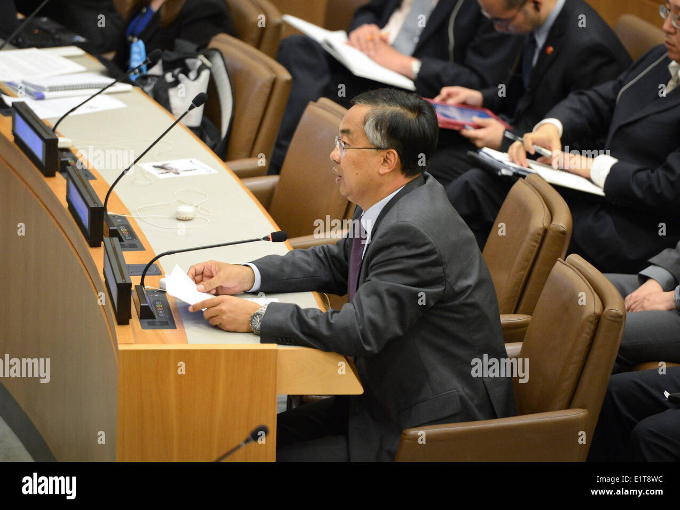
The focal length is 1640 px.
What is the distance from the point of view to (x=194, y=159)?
5.78 metres

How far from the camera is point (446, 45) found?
828 centimetres

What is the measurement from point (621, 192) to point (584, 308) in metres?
2.38

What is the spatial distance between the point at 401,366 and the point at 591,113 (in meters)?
3.33

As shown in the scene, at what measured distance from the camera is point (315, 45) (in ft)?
28.9

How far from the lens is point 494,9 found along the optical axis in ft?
23.3

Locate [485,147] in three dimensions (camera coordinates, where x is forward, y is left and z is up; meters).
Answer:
(6.81, -0.61, 0.45)

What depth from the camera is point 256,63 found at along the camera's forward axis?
674cm

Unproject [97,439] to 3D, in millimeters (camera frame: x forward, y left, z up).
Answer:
(3831, 567, -431)

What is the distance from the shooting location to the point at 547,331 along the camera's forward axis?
3.84m

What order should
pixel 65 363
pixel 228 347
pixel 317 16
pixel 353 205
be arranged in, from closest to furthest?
pixel 228 347 → pixel 65 363 → pixel 353 205 → pixel 317 16

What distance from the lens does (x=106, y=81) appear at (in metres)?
6.90

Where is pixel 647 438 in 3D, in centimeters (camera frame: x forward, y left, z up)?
(409, -77, -46)

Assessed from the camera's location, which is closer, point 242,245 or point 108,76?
point 242,245

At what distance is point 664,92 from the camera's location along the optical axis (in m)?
6.03

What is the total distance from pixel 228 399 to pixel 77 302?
94 cm

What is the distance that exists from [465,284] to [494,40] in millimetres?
4313

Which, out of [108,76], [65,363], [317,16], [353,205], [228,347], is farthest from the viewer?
[317,16]

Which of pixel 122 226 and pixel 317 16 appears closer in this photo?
pixel 122 226

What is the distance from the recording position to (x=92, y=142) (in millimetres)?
5826

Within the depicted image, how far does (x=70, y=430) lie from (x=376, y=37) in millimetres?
4337

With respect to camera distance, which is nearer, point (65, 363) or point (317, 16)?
point (65, 363)

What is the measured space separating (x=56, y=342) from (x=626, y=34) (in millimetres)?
3965
